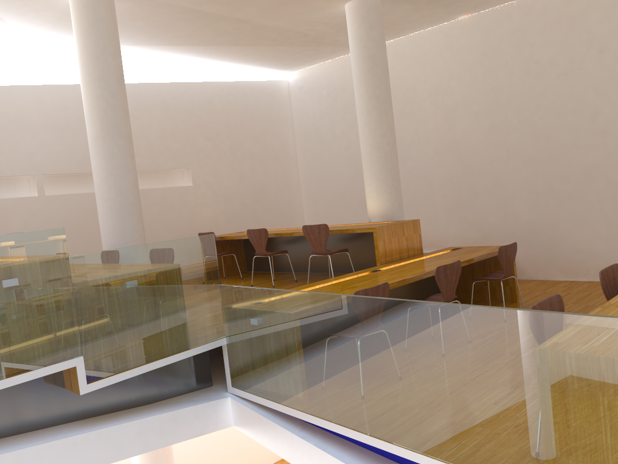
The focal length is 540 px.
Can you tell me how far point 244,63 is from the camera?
8505 millimetres

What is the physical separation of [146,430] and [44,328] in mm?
951

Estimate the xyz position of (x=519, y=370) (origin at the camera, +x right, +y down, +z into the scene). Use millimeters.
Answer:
(858, 565, 2200)

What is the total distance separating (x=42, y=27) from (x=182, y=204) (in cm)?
291

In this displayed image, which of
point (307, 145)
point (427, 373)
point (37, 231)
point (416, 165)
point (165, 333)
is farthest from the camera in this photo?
point (307, 145)

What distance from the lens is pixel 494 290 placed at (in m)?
5.86

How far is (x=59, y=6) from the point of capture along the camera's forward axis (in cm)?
566

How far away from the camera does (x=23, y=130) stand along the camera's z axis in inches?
256

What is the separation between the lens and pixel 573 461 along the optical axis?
2072 mm

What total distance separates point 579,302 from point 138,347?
14.0ft

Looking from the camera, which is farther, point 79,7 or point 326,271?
point 326,271

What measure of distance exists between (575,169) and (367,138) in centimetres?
248

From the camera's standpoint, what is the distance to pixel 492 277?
207 inches

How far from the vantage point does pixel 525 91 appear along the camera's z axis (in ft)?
21.8

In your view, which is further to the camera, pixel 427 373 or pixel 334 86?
pixel 334 86

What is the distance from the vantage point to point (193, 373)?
160 inches

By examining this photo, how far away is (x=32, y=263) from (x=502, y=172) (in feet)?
18.8

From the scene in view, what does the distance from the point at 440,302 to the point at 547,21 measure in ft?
17.4

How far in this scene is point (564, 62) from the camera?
6.29 m

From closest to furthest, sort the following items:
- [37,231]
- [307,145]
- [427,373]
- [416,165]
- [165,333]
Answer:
[427,373], [37,231], [165,333], [416,165], [307,145]

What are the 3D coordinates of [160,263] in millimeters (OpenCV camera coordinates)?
(-996, 215, 3631)

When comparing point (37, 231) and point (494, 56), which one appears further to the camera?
point (494, 56)

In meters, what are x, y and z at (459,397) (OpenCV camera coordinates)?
(0.68, 0.75, 2.44)
